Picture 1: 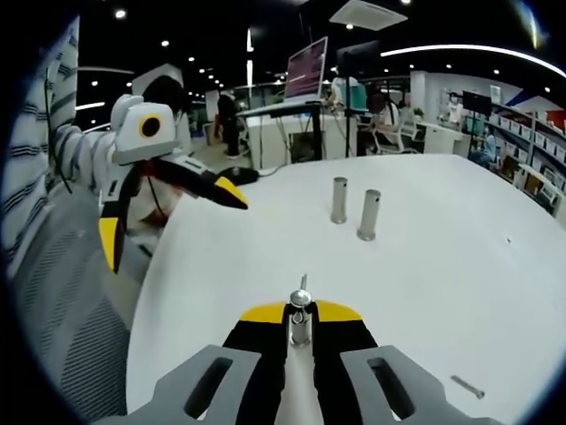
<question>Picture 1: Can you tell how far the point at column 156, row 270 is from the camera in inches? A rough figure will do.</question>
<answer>Roughly 9 in</answer>
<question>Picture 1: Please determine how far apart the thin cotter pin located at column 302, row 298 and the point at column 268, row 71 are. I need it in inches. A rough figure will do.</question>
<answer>Roughly 220 in</answer>
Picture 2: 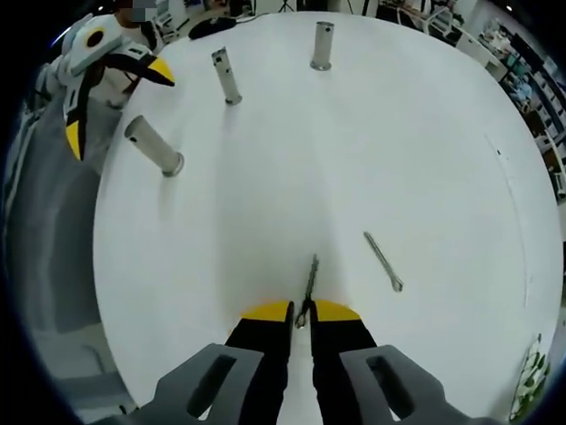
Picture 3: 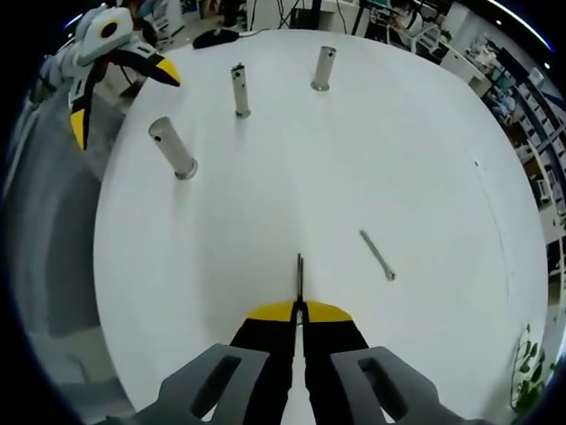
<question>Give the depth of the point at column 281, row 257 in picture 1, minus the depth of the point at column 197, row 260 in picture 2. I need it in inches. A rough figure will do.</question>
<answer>4 in</answer>
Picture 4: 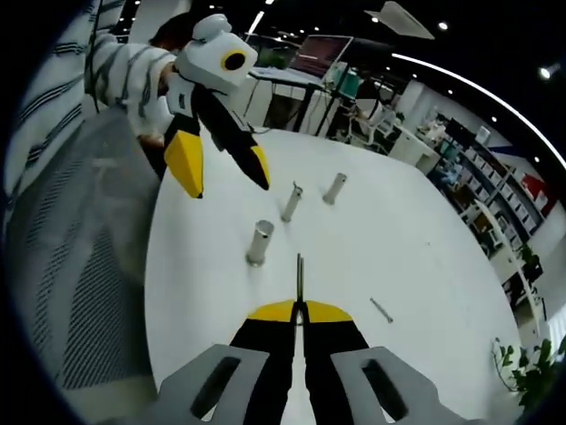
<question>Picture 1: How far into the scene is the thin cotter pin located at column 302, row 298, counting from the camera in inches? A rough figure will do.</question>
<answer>Roughly 5 in</answer>
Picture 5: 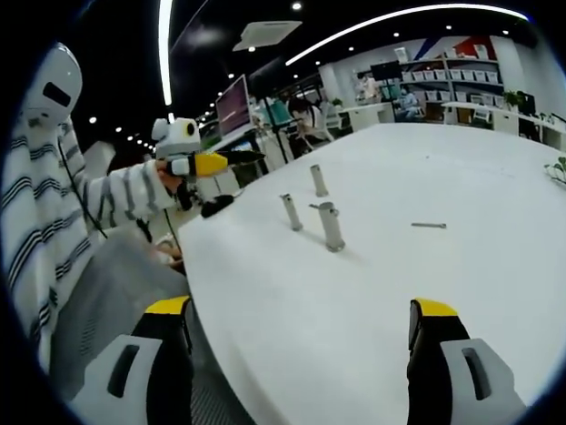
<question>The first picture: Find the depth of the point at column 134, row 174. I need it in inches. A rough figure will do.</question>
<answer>Roughly 7 in</answer>
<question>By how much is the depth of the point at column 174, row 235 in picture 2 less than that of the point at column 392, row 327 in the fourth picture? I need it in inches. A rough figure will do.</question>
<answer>3 in</answer>
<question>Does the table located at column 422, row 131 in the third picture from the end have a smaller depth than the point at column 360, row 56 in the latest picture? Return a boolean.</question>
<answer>True</answer>
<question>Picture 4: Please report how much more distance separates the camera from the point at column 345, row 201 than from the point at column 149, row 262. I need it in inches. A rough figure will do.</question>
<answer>Roughly 8 in</answer>
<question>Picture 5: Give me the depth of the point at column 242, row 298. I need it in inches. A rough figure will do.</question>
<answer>Roughly 9 in</answer>
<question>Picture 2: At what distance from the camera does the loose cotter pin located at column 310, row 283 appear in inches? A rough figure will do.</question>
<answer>Roughly 5 in</answer>
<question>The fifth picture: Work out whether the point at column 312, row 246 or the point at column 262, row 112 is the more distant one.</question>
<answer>The point at column 262, row 112</answer>
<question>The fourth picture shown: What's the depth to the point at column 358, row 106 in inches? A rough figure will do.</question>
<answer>Roughly 73 in</answer>
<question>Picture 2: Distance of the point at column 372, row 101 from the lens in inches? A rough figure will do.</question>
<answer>Roughly 7 in</answer>
